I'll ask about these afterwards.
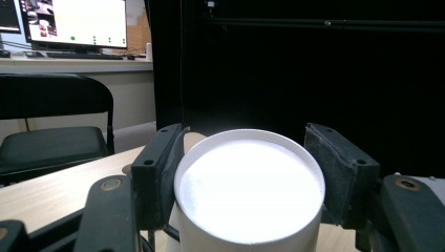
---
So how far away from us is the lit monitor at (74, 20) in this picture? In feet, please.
5.0 feet or so.
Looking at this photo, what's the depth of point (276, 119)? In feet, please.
4.1 feet or so.
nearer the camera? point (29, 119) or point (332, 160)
Going with point (332, 160).
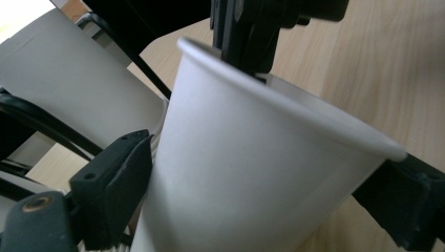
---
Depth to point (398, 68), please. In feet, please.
Point (398, 68) sits about 0.5 feet away.
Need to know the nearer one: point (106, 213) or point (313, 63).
Point (106, 213) is the nearer one.
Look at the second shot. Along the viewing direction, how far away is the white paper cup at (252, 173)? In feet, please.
0.2 feet.
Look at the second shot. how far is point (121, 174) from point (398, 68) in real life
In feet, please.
Around 0.6 feet, point to point.
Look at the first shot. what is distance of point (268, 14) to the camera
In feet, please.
Maybe 3.8 feet.
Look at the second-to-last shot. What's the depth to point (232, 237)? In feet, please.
The camera is 0.2 feet from point (232, 237).
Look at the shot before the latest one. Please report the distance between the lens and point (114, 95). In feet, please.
I'd estimate 5.2 feet.
